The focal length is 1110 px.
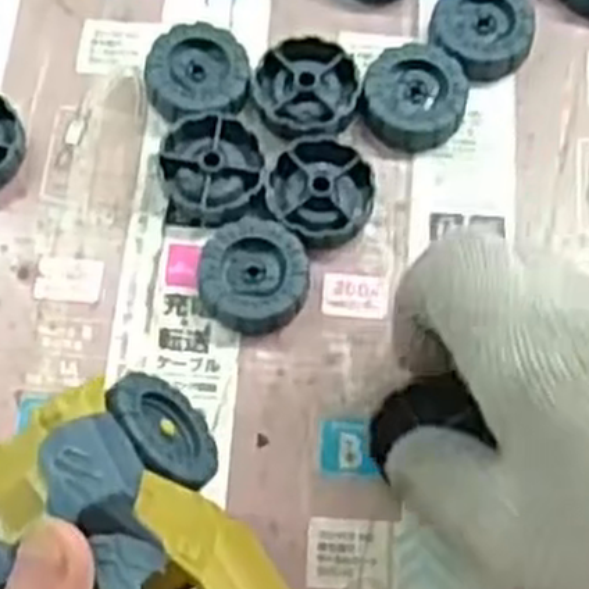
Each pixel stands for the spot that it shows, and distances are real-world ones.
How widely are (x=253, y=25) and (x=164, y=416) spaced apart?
187 mm

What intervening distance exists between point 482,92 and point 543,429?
188 millimetres

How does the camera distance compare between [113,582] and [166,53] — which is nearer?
[113,582]

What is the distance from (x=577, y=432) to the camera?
0.275 metres

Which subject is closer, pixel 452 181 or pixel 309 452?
pixel 309 452

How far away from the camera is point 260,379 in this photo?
38.3cm

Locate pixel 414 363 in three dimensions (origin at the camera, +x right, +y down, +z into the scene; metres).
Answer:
(0.038, 0.022, 0.350)

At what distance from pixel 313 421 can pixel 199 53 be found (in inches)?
5.75

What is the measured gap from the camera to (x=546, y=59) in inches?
17.22

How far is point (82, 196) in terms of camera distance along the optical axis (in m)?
0.411

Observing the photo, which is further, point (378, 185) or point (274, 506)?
point (378, 185)

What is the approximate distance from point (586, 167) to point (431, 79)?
6.6cm

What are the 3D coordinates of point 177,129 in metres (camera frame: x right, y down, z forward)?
(-0.043, -0.060, 0.411)

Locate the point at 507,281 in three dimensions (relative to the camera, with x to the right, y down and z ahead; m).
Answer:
(0.058, -0.003, 0.305)

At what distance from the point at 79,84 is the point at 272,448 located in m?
0.162

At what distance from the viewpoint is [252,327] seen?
38.1 cm

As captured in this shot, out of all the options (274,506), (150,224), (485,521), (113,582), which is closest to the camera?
(113,582)

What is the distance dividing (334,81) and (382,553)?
0.175m

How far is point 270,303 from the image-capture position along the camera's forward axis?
38.2 cm

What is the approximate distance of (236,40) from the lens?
0.424 m

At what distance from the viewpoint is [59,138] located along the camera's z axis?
42.1 cm

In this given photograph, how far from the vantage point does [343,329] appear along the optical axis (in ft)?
1.284

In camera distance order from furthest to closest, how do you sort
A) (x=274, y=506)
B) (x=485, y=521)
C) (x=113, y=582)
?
1. (x=274, y=506)
2. (x=485, y=521)
3. (x=113, y=582)
